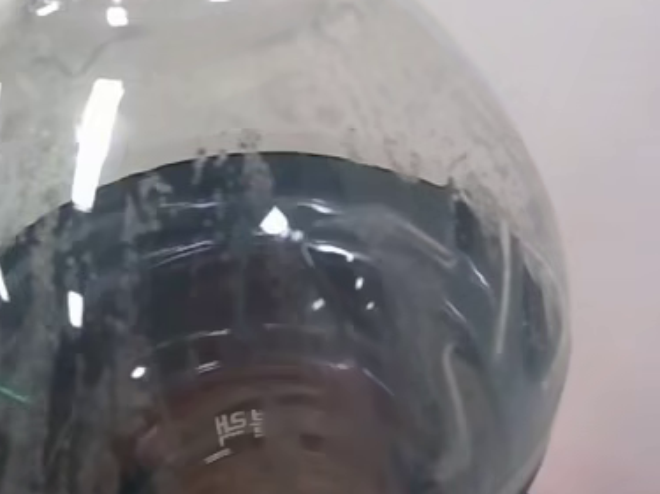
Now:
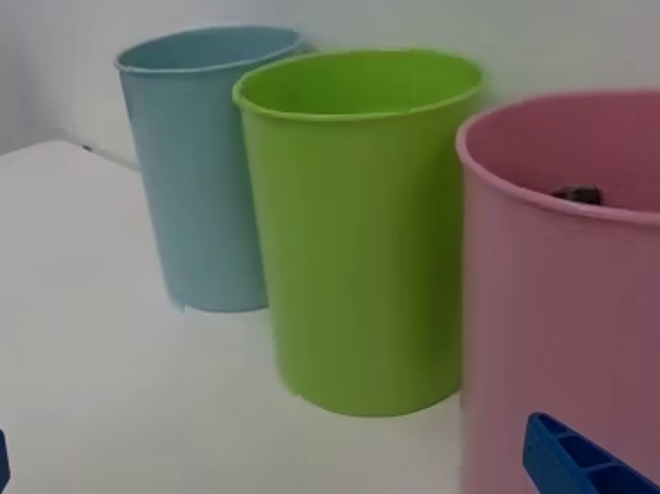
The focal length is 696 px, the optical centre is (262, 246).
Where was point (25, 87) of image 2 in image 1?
out of view
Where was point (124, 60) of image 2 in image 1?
out of view
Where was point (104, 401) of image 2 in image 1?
out of view
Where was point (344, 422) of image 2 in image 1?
out of view
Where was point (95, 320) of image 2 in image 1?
out of view
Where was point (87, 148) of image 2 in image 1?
out of view
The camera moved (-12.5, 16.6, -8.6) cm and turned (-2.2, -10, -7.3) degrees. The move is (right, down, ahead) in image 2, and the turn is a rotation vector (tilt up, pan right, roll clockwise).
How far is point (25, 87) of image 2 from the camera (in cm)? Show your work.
Same point in image 1: out of view, so can't triangulate
Depth ≈ 114.4 cm
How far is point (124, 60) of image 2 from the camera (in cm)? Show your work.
Same point in image 1: out of view, so can't triangulate
Depth ≈ 58.9 cm
